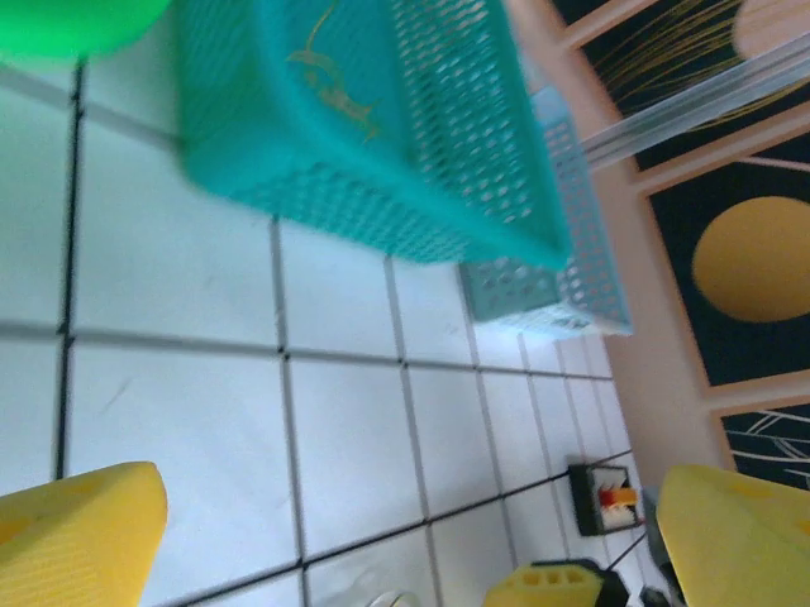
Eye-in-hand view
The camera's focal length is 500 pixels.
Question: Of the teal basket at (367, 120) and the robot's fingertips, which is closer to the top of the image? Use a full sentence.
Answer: The teal basket at (367, 120) is closer to the top edge than the robot's fingertips.

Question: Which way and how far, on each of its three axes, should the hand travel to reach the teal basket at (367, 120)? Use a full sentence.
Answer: The hand-frame displacement from the fingertips to the teal basket at (367, 120) is 3.0 centimetres to the left, 3.0 centimetres up and 33.5 centimetres forward.

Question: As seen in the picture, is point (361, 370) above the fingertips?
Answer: Yes.

